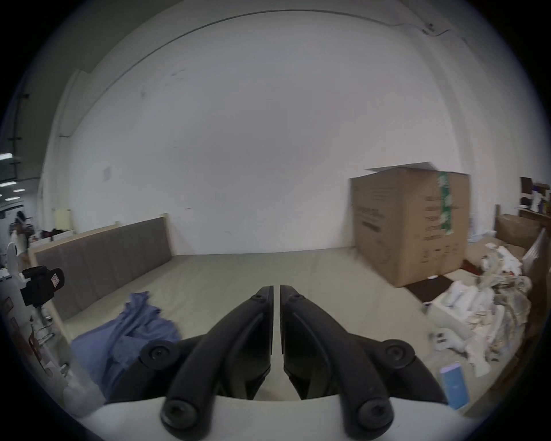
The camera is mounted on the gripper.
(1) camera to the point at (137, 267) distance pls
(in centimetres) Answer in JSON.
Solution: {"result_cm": 82.6}
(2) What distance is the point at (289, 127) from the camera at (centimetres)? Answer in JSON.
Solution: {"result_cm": 105.1}
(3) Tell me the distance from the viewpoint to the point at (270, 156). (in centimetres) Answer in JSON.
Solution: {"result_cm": 110.2}
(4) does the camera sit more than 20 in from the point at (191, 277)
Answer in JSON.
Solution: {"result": true}
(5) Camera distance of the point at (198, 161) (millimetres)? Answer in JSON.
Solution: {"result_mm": 1153}
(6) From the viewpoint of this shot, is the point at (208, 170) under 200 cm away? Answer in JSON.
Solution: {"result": true}
